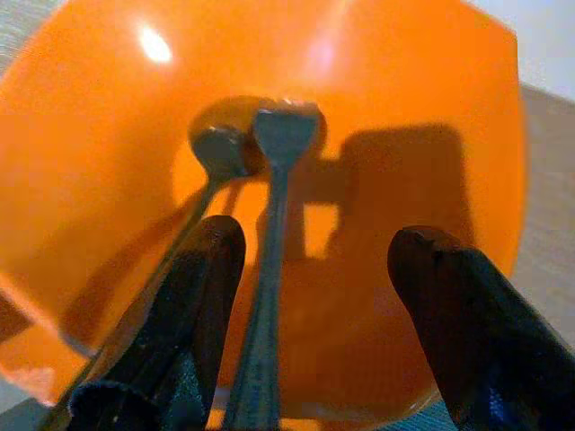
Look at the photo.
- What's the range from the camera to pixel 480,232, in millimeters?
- 123 millimeters
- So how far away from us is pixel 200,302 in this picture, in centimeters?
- 6.6 centimeters
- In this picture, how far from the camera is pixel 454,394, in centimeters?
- 7.3 centimeters
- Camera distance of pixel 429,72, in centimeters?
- 15.5 centimeters
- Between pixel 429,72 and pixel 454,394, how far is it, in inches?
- 5.1 inches
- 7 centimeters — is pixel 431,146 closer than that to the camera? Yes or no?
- No
